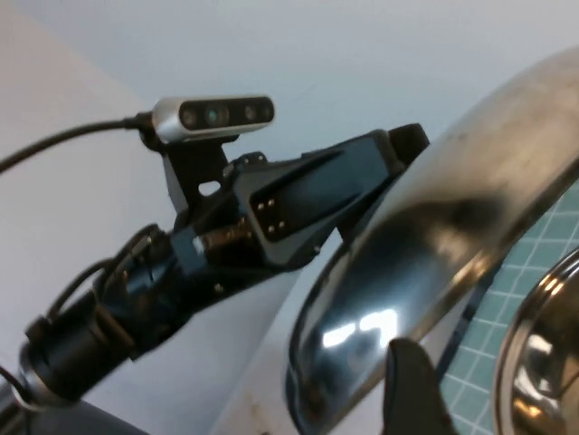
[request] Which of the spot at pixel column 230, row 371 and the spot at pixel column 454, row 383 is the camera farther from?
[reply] The spot at pixel column 230, row 371
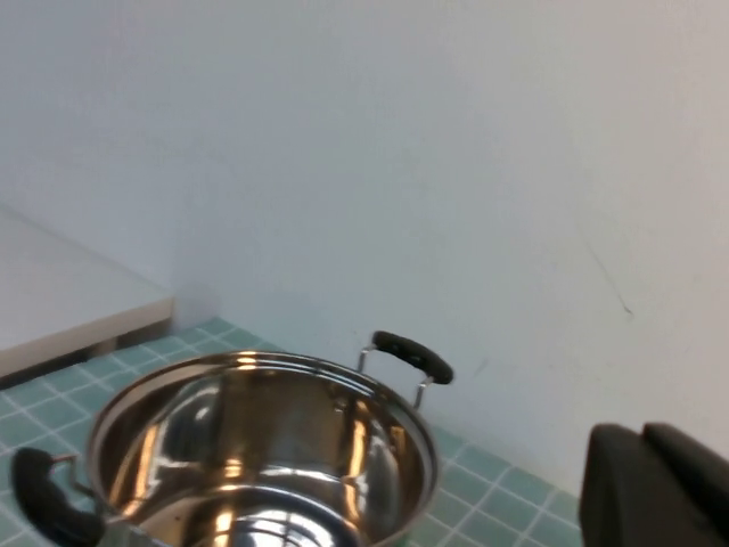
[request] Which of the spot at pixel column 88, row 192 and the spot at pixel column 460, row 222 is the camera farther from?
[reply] The spot at pixel column 88, row 192
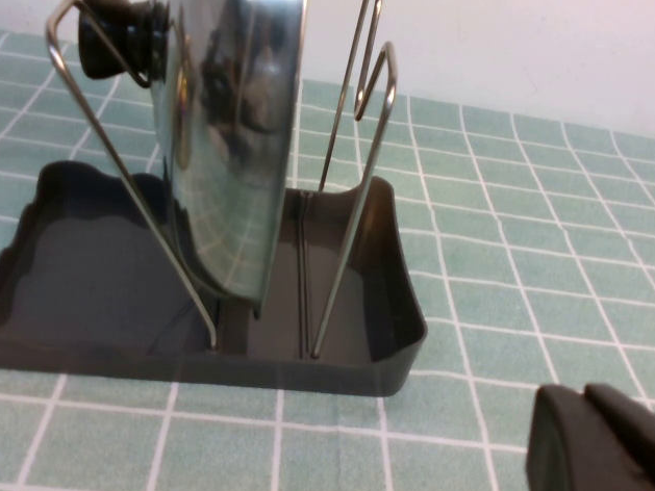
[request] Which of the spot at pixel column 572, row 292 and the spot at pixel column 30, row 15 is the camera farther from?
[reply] The spot at pixel column 30, row 15
